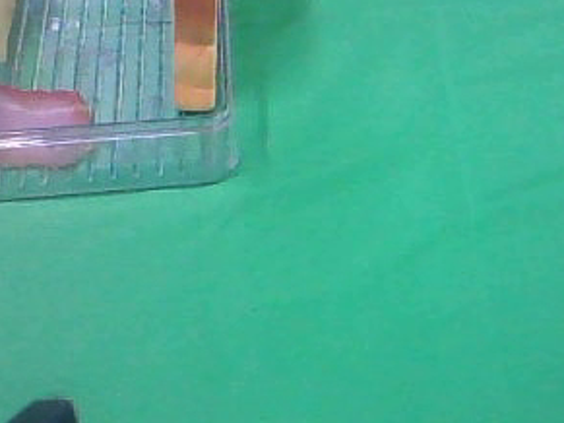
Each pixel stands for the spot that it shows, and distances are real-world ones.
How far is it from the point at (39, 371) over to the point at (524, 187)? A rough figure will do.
231 millimeters.

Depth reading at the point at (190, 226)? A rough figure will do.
447 millimeters.

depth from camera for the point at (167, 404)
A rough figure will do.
391 millimeters.

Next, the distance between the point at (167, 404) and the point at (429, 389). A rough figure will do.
105 millimeters.

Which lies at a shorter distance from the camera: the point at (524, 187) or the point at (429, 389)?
The point at (429, 389).

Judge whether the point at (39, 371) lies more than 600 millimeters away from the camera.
No.

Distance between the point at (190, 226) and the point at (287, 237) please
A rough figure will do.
45 millimeters.

